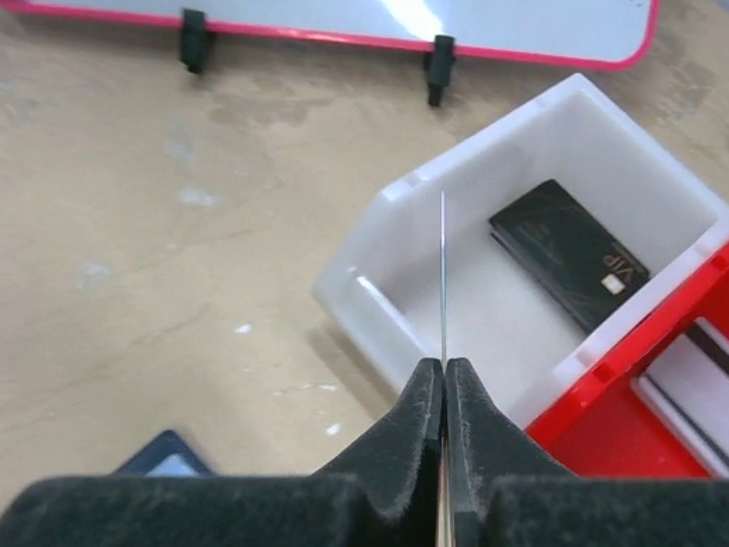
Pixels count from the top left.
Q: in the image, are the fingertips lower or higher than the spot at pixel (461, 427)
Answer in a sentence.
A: In the image, the fingertips appear higher than the spot at pixel (461, 427).
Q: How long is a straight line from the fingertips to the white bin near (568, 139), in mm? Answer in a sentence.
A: The gap between the jaw tips and the white bin near (568, 139) is about 238 mm.
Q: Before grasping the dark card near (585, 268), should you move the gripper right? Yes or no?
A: Yes.
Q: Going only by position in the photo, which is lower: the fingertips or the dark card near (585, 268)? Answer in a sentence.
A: The fingertips are lower in the photo.
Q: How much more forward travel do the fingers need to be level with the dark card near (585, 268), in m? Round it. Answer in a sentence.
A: The approach depth from the fingertips to the dark card near (585, 268) is about 0.16 m.
